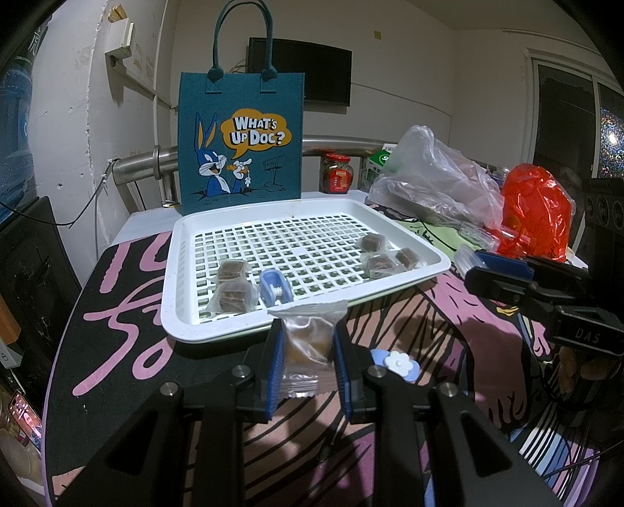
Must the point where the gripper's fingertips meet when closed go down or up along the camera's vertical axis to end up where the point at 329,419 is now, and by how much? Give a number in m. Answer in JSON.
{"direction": "down", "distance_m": 0.073}

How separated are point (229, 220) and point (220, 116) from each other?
227 mm

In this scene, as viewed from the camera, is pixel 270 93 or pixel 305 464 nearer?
pixel 305 464

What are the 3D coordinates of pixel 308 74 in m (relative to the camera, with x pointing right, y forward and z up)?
(-0.006, 1.256, 1.286)

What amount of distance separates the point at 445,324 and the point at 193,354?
0.812 feet

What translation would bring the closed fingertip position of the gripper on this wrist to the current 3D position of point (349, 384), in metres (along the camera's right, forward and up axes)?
(0.014, -0.056, -0.007)

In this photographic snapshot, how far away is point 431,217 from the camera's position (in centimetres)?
45.2

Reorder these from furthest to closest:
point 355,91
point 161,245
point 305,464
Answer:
1. point 355,91
2. point 161,245
3. point 305,464

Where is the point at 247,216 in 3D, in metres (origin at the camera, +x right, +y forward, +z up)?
(-0.099, 0.374, 0.077)

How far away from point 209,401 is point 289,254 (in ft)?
0.805

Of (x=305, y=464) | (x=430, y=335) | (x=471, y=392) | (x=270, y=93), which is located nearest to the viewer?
(x=305, y=464)

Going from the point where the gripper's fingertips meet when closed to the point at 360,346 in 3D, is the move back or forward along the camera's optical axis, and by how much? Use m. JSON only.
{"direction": "back", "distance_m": 0.034}

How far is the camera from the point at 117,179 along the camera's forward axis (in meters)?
0.392

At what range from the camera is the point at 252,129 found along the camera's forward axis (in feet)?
1.389

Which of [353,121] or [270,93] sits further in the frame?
[353,121]

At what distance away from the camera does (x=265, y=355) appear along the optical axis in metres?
0.090

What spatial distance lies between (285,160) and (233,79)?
0.705ft

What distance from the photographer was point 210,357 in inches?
6.96

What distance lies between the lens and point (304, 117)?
1501mm

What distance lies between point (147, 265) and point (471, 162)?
2.157ft

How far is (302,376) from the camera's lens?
115 mm

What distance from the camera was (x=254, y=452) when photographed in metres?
0.115

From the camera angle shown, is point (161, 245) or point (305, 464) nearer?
point (305, 464)

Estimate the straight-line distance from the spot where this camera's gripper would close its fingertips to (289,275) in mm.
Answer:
137

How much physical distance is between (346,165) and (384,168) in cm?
9.9

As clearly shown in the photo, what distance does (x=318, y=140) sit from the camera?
0.581 meters

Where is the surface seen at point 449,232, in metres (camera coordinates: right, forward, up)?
(0.287, 0.429, 0.064)
